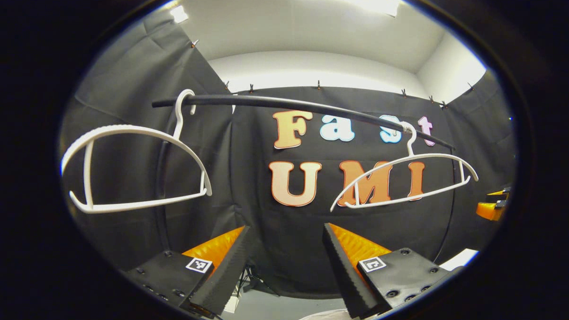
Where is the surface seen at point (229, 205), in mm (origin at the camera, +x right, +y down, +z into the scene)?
(-350, 329, 893)

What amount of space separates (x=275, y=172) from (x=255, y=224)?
435mm

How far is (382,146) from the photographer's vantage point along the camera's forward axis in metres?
0.86

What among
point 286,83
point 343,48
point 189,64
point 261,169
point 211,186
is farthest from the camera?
point 343,48

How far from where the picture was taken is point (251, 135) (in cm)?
106.3

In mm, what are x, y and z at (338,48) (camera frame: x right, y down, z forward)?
(823, -1974, 1639)

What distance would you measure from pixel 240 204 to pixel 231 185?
0.505ft

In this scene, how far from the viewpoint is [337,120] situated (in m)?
0.98

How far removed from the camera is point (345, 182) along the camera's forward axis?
83.4 cm

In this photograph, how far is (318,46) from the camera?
1.69m

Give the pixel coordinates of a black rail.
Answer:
(297, 103)

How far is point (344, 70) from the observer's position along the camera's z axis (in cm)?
159.9

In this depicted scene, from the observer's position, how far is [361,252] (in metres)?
0.08

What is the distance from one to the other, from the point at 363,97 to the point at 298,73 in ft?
3.44

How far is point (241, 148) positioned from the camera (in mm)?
1023

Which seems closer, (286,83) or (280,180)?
(280,180)

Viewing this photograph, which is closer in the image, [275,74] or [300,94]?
[300,94]

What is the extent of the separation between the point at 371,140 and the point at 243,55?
93.75 inches
